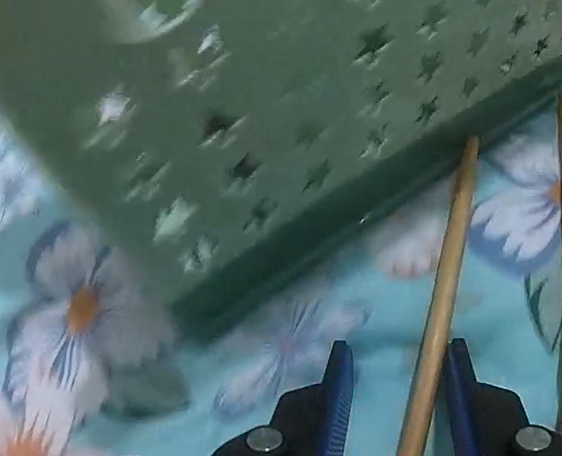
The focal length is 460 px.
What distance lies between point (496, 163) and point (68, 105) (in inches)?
5.07

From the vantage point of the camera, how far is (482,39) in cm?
11.0

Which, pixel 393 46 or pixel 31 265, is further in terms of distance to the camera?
pixel 31 265

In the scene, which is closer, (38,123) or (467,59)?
(38,123)

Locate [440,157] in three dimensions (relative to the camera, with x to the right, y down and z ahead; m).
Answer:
(0.050, -0.023, 0.138)

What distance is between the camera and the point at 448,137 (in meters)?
0.135

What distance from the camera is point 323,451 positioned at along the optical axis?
7.8cm

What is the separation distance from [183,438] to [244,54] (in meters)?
0.097

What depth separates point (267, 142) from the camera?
98 mm

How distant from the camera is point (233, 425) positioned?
0.374 ft

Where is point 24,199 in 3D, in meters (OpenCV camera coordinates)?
(-0.111, -0.013, 0.173)

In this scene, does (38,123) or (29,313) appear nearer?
(38,123)

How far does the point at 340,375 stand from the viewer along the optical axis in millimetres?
102

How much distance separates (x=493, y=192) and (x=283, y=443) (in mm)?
101

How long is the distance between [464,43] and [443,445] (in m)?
0.106

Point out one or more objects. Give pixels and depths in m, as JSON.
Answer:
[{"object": "turquoise floral cloth", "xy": [40, 335], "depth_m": 0.138}, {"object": "single bamboo chopstick", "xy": [435, 350], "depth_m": 0.111}, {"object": "green utensil holder", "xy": [278, 15], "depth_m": 0.075}]

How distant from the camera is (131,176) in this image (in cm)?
8.4

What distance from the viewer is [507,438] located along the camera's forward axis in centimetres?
7.0
